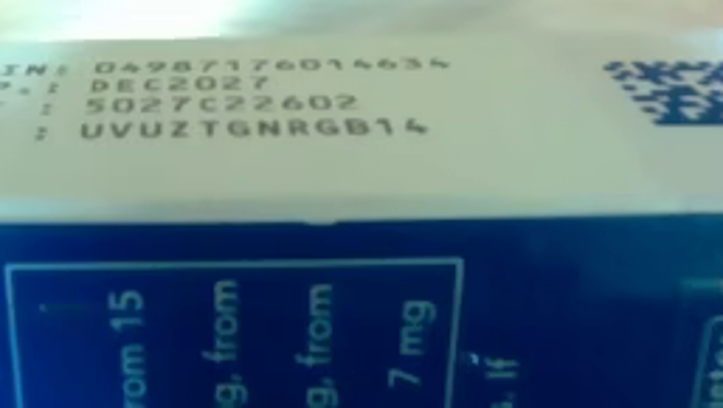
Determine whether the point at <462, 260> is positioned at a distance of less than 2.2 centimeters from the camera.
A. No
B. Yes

A. No

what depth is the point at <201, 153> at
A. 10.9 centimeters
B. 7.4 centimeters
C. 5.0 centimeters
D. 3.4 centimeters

C. 5.0 centimeters

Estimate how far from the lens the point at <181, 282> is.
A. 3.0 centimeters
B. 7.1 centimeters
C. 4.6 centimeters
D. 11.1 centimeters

C. 4.6 centimeters

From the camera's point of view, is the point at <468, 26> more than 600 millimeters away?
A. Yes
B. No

B. No

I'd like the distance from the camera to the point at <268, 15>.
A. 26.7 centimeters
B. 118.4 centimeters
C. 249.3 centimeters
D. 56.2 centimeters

A. 26.7 centimeters

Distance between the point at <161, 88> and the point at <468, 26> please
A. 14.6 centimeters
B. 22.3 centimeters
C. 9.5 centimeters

B. 22.3 centimeters

